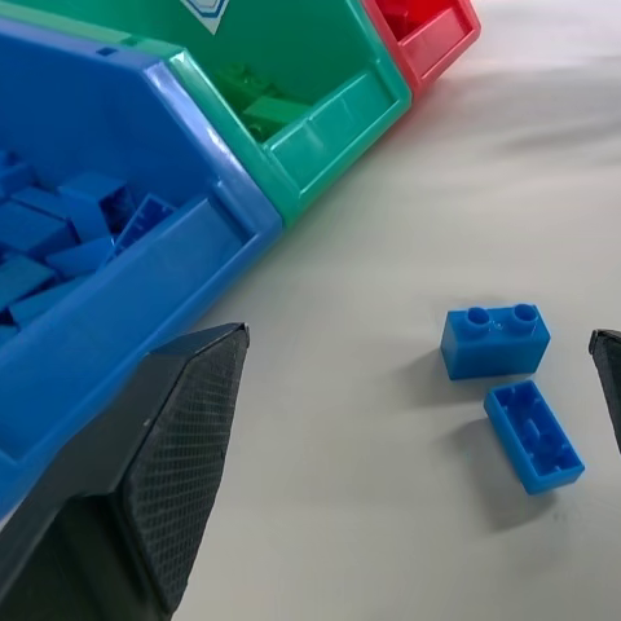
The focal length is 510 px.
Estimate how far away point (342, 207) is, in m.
0.250
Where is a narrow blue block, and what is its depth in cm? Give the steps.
Pixel: (542, 456)
Edges: (501, 387), (559, 485)
Size in pixels = sqrt((559 - 501)^2 + (485 - 387)^2) = 114 px
True size ≈ 3.5 cm
Depth = focal length * true size / size in pixels = 510 * 3.5 / 114 = 15.7 cm
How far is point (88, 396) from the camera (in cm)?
13.8
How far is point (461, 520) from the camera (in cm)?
15.1
